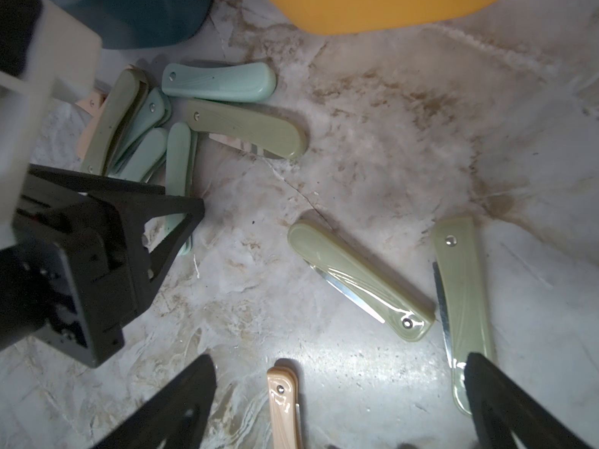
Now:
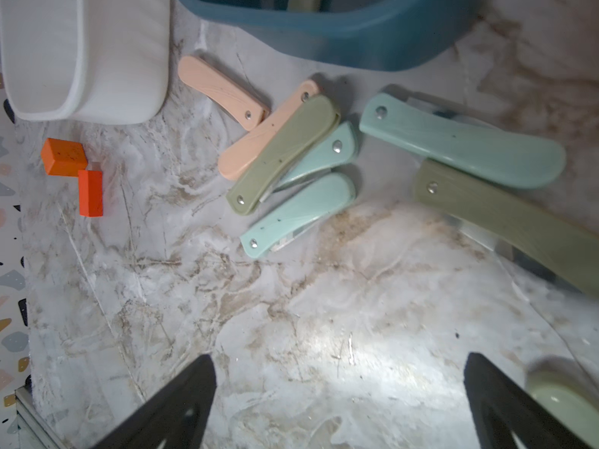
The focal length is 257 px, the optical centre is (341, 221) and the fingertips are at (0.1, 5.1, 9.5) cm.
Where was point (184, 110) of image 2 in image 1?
[50, 116]
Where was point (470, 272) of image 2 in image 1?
[250, 172]
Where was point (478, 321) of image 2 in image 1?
[262, 206]
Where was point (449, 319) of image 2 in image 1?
[247, 213]
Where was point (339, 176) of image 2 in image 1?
[158, 129]
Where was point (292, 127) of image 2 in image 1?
[113, 98]
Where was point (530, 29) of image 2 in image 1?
[246, 0]
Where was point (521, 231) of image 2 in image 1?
[242, 128]
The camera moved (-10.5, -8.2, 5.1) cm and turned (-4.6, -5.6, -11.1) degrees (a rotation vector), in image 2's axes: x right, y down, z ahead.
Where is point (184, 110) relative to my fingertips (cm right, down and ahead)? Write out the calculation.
Same point in image 1: (50, 116)
Lens distortion: small
Without the rotation = (50, 116) rotated by (4.6, 5.6, 11.1) degrees = (116, 53)
Parallax in x = 116 - 184 = -68 px
Pixels from centre = 116 - 341 = -225 px
Depth = (focal length · move right - pixels from centre · move ahead) / parallax = (257 · (-10.5) - (-225) · 5.1) / (-68) = (-2698.5 - (-1147.5)) / (-68) = -1551 / (-68) = 22.8 cm
Right of the camera ≈ -13.9 cm
Down from the camera ≈ -9.2 cm
Offset = (right, down, depth) - fingertips = (-13.9, -9.2, 22.8) - (0.1, 5.1, 9.5) = (-14.0, -14.3, 13.3) cm
Would closing now pinch that exact spot? no
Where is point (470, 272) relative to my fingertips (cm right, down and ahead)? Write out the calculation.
Same point in image 1: (250, 172)
Lens distortion: small
Without the rotation = (250, 172) rotated by (4.6, 5.6, 11.1) degrees = (289, 138)
Parallax in x = 289 - 470 = -181 px
Pixels from centre = 289 - 341 = -52 px
Depth = (focal length · move right - pixels from centre · move ahead) / parallax = (257 · (-10.5) - (-52) · 5.1) / (-181) = (-2698.5 - (-265.2)) / (-181) = -2433.3 / (-181) = 13.4 cm
Right of the camera ≈ 6.7 cm
Down from the camera ≈ 2.5 cm
Offset = (right, down, depth) - fingertips = (6.7, 2.5, 13.4) - (0.1, 5.1, 9.5) = (6.6, -2.6, 3.9) cm
Would closing now pinch that exact spot? no
